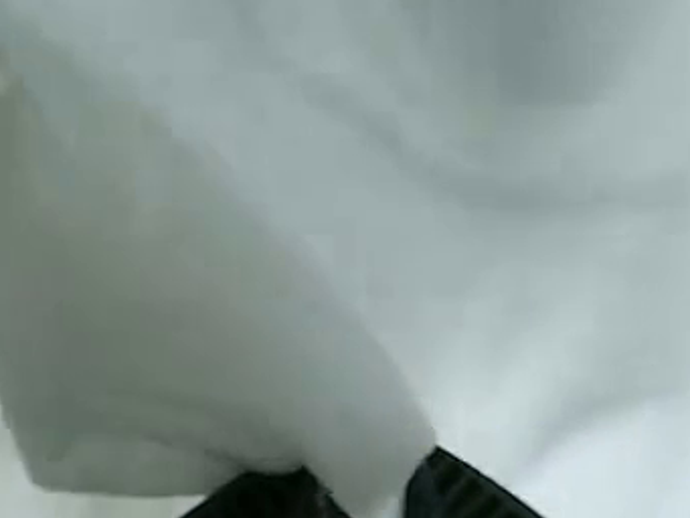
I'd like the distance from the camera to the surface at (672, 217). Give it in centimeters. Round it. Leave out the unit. 14
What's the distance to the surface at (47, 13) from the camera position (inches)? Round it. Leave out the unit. 5
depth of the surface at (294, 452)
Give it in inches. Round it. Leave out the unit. 6
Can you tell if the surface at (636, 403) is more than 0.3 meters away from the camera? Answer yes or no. no
